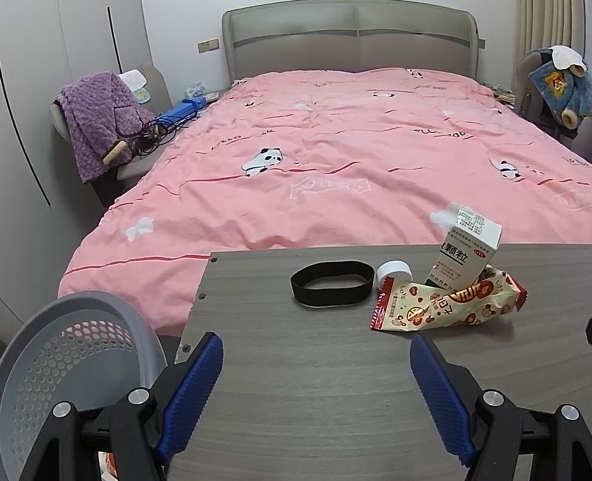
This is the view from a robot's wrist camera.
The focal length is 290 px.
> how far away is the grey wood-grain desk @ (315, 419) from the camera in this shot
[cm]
17.1 cm.
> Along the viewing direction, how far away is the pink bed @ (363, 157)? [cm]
59.3 cm.
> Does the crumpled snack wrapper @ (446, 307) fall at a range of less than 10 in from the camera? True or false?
True.
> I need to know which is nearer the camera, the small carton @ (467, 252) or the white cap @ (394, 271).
The small carton.
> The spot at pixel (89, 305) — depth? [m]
0.255 m.
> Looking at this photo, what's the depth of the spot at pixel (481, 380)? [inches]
6.6 in.
